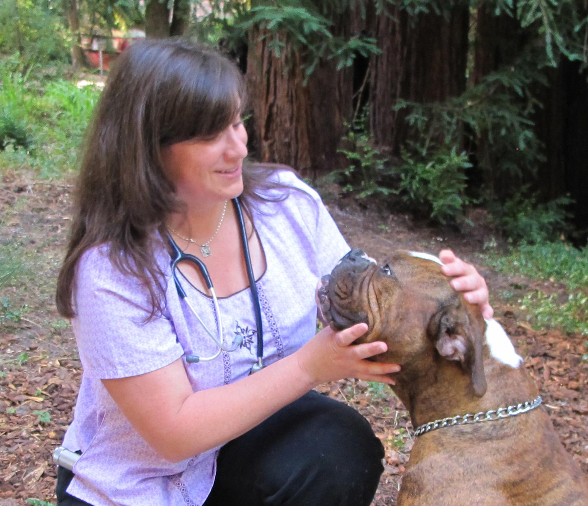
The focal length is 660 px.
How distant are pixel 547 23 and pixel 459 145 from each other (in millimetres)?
1681

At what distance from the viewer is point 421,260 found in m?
2.78

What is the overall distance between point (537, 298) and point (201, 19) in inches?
160

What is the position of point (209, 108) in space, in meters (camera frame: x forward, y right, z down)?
(2.49, -0.32, -0.55)

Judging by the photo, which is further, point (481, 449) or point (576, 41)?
point (576, 41)

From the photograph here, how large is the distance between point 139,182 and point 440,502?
5.45 ft

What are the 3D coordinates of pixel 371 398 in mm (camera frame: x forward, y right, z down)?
(4445, 529, 988)

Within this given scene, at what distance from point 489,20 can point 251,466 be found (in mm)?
6284

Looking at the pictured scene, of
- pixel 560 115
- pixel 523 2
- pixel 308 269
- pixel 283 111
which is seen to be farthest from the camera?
pixel 560 115

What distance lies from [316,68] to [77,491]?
5213 mm

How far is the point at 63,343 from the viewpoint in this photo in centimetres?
458

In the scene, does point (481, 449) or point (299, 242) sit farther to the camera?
point (299, 242)

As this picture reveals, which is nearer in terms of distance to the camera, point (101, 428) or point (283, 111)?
point (101, 428)

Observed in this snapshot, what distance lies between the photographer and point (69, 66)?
45.7 feet

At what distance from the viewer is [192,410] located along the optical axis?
7.79ft

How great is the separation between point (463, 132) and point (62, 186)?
442cm

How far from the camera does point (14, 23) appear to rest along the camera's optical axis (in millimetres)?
12305

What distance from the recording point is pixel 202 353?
2572mm

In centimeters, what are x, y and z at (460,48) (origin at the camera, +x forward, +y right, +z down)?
(732, 186, -229)

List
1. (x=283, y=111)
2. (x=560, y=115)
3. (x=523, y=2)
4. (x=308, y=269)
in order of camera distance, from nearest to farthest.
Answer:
(x=308, y=269) → (x=523, y=2) → (x=283, y=111) → (x=560, y=115)

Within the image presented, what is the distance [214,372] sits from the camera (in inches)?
102

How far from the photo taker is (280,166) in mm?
3316

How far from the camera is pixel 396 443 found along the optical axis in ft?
13.0
